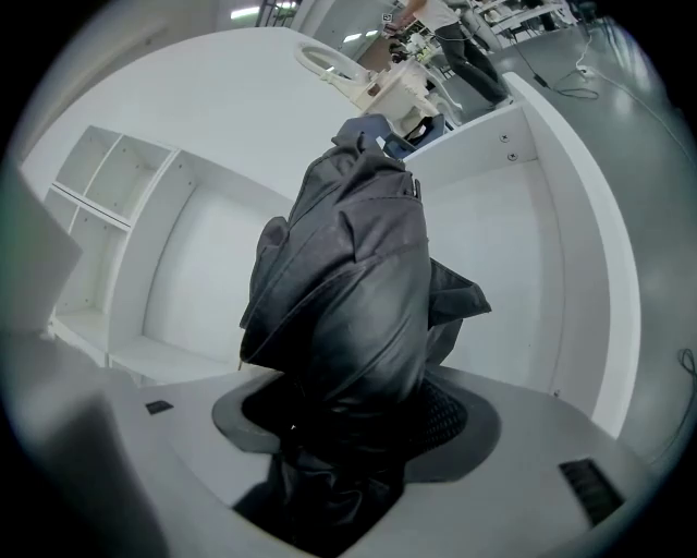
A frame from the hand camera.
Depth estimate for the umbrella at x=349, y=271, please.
About 2.9 in.
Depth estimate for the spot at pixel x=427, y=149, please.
About 7.8 in.
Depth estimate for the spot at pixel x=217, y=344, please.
About 23.1 in.
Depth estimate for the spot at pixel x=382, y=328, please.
About 2.9 in.
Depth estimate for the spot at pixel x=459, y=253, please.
About 7.8 in.
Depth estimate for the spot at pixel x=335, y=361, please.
About 2.9 in.
